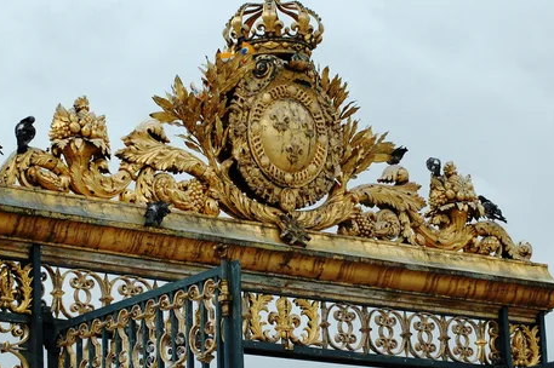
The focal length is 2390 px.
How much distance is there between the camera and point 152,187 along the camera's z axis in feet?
54.2

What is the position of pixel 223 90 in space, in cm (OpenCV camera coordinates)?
(-38, -66, 1690)

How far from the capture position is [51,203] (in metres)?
15.9

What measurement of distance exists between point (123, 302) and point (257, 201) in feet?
6.71

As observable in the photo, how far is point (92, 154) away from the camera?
53.3 feet

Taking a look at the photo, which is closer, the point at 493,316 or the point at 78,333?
the point at 78,333

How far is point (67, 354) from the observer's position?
15.7 meters

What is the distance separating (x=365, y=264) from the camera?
1742cm

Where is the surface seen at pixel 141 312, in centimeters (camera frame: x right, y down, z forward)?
(-86, 82, 1521)

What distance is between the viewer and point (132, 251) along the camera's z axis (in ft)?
53.2

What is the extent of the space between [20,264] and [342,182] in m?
2.89

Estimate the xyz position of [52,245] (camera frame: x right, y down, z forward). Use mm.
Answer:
(-1493, 408, 15893)

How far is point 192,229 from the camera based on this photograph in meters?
16.5

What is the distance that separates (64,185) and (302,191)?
2.05 meters

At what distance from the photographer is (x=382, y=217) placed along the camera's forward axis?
1781 cm

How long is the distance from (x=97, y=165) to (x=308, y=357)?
209cm

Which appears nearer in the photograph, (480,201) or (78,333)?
(78,333)

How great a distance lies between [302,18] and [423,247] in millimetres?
2005

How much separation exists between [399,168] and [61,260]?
3.23 metres

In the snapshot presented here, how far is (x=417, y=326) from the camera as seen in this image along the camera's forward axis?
58.4 ft
